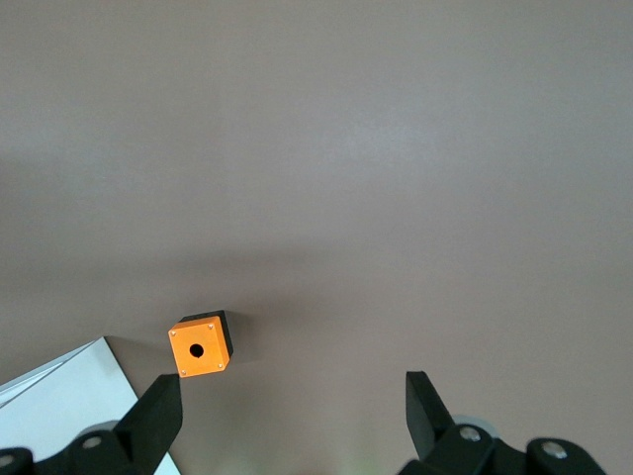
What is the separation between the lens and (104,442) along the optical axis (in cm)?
10.4

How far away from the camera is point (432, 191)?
60.3 centimetres

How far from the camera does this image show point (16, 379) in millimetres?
636

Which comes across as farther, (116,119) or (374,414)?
(374,414)

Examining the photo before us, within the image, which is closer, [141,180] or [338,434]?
[141,180]

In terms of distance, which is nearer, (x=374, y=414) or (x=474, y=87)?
(x=474, y=87)

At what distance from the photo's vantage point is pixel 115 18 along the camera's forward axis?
57.3cm

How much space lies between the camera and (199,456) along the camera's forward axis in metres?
0.672

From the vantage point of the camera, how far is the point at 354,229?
61.3cm

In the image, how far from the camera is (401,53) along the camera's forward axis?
0.575m

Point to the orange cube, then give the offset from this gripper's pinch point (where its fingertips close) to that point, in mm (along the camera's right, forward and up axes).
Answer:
(200, 345), offset (-171, 422, -104)

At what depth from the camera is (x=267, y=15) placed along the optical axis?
1.871 feet

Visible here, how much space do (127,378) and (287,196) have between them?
1.364 feet

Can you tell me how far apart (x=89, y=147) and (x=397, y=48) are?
502 mm

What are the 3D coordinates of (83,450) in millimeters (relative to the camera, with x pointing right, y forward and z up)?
(-63, 101, -56)

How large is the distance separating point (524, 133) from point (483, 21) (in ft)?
0.586

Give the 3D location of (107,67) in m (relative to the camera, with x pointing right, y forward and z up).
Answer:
(-0.326, 0.584, 0.264)

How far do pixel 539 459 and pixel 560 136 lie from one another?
62.8cm
